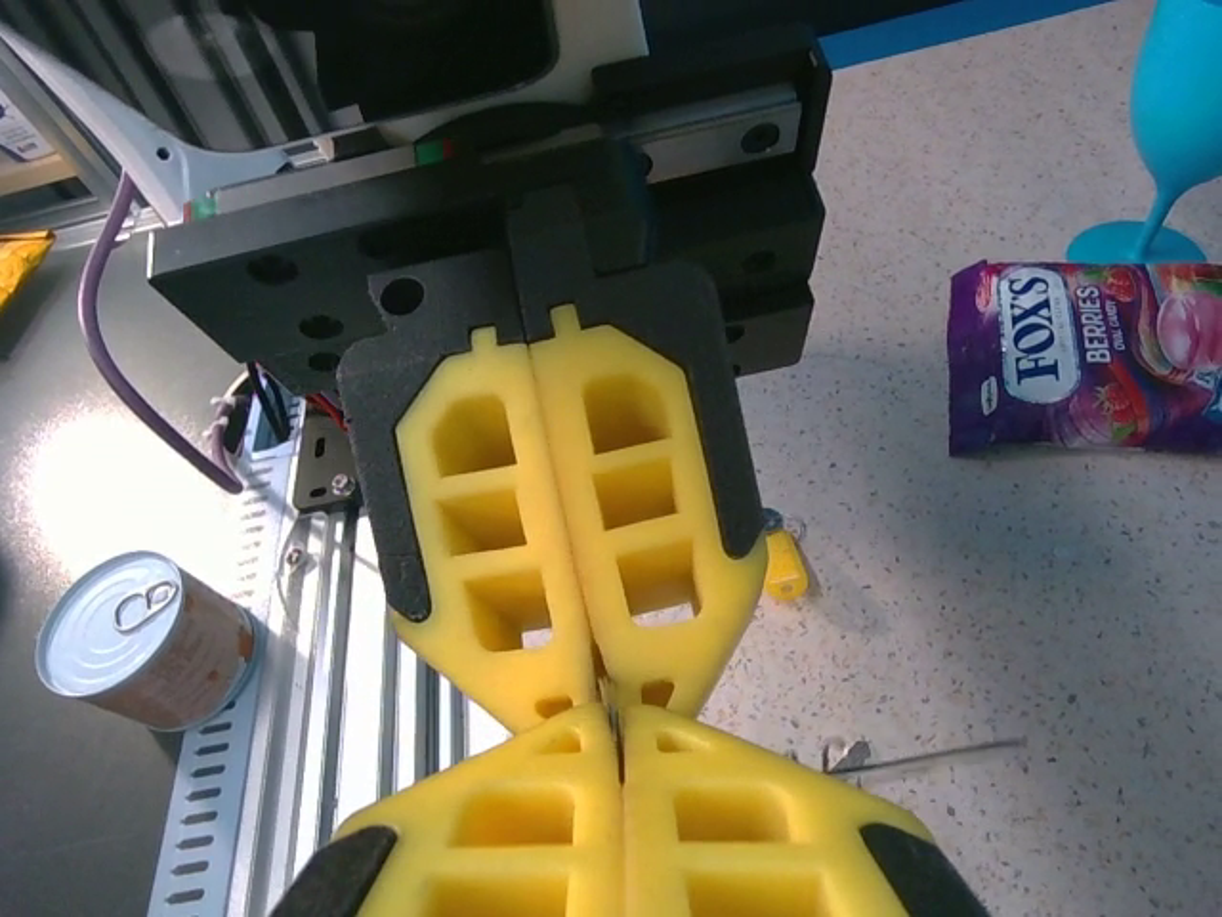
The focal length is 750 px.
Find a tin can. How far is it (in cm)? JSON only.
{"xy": [136, 640], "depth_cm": 35.1}
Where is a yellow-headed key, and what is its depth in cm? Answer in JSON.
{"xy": [785, 568], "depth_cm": 36.9}
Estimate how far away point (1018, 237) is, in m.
0.481
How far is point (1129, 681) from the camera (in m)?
0.323
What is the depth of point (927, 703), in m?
0.333
